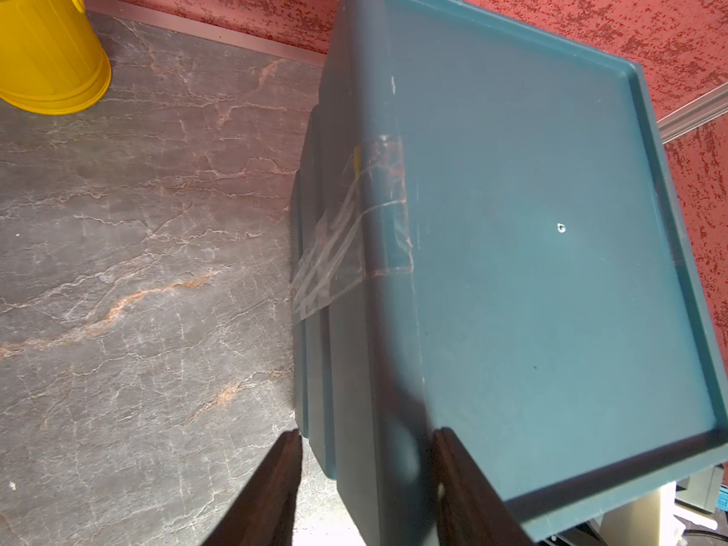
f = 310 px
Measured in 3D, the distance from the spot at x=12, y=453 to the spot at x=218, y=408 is 13.5 centimetres.
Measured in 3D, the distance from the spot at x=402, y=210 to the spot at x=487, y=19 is 11.1 centimetres.
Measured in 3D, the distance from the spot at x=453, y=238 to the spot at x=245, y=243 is 24.3 centimetres.
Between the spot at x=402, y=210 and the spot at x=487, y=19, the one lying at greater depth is the spot at x=487, y=19.
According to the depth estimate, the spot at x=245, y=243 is 30.5 centimetres from the camera.
